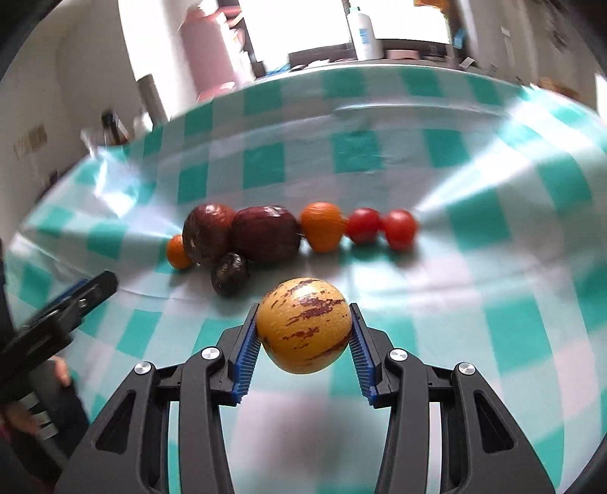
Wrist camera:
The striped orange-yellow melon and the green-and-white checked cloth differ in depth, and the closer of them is the striped orange-yellow melon.
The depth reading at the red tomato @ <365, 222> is 8 inches.
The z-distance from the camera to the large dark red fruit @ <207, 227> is 8 inches.
